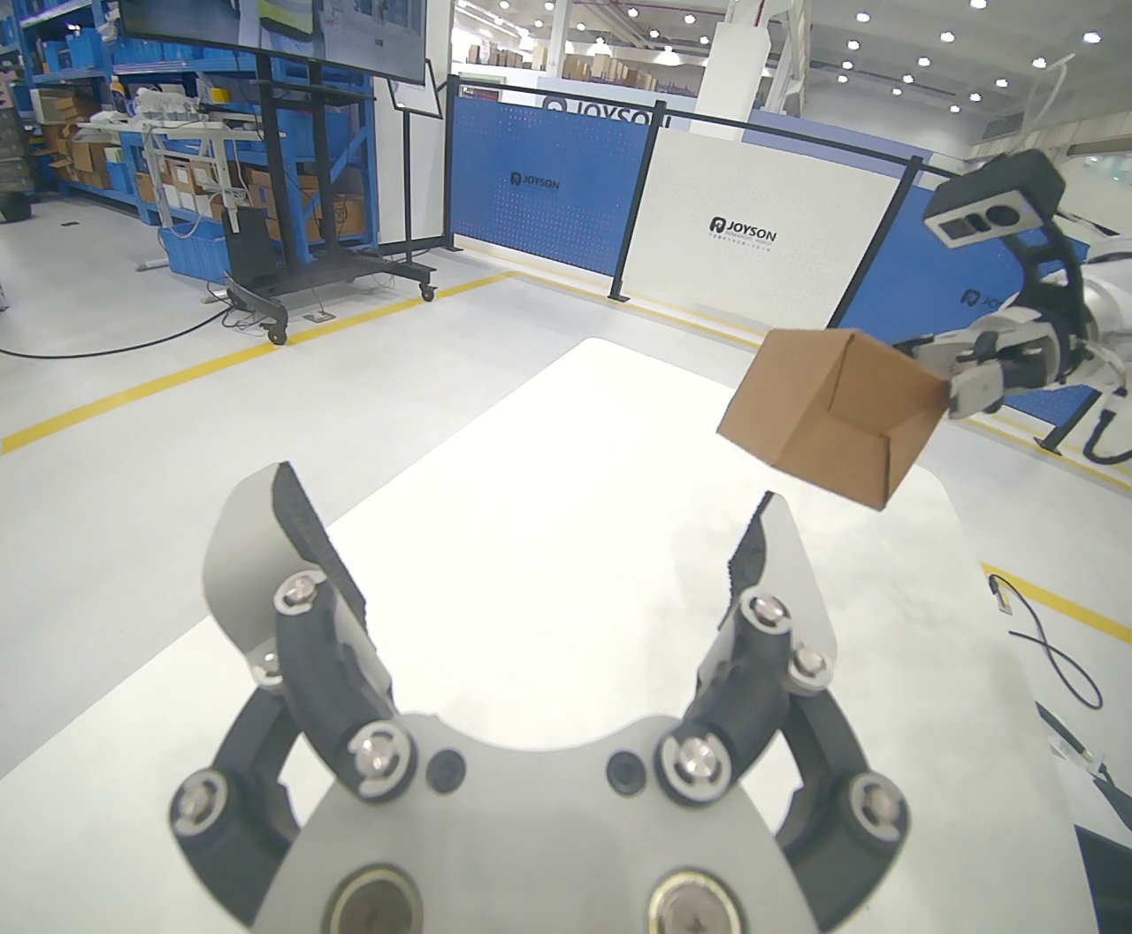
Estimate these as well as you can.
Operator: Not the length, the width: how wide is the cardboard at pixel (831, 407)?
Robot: 4.3 inches.
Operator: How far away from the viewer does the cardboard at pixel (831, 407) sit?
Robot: 8.9 inches.
